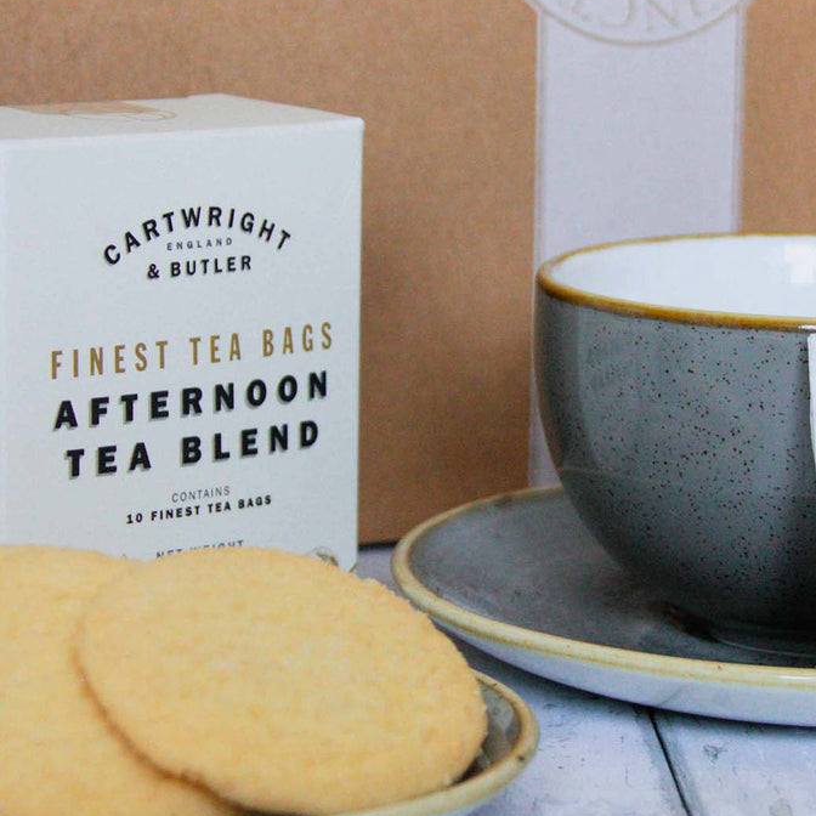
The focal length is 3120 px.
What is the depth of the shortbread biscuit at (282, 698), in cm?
51.3
